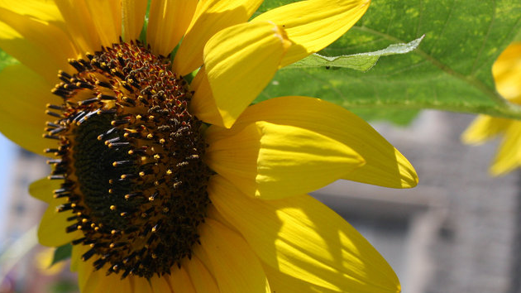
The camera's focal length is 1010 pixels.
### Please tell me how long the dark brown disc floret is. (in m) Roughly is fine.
0.07 m.

